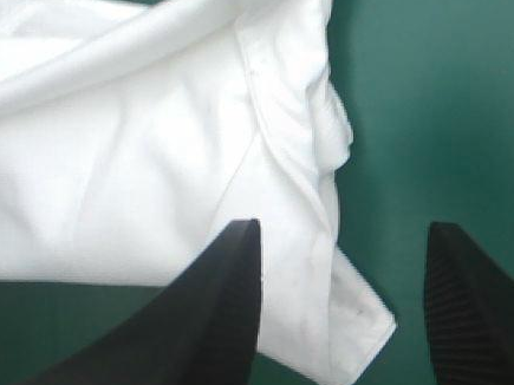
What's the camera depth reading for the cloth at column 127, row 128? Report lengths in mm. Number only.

266

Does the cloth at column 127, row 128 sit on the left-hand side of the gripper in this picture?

yes

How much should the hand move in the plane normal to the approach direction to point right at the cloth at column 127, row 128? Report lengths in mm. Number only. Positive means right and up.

[-97, -28]

